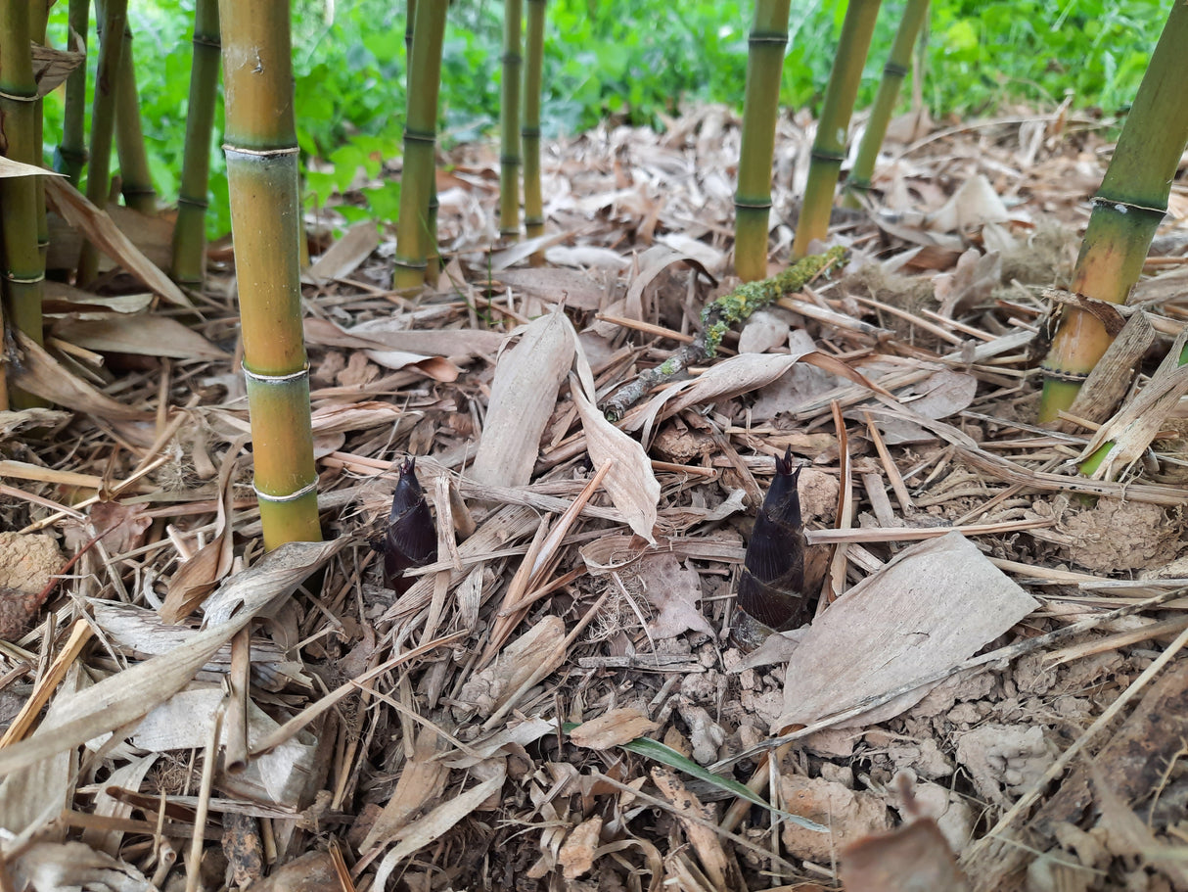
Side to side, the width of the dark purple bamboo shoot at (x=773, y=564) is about 28 mm.
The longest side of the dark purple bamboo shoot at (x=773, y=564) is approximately 96 mm.
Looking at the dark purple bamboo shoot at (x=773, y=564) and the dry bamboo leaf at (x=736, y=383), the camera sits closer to the dark purple bamboo shoot.
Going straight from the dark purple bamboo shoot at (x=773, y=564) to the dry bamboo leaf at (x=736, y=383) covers 139 mm.
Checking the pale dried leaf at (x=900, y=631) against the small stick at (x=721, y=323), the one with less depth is the pale dried leaf.
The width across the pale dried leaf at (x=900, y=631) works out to 62 mm.
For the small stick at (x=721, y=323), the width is 21 mm.
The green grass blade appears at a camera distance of 463 mm.
